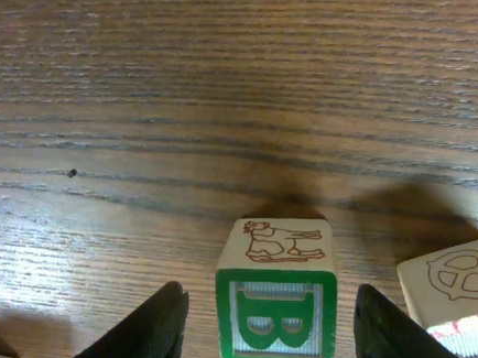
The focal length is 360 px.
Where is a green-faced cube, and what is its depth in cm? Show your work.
Position in the image: (276, 280)
Endpoints: (216, 293), (336, 293)
Size in the image = 336 - 216 = 120 px
Actual size: about 3.0 cm
Distance from the camera = focal length * actual size / size in the image = 360 * 3.0 / 120 = 9.0 cm
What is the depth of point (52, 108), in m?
0.113
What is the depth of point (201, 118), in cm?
10.9
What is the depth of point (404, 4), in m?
0.096
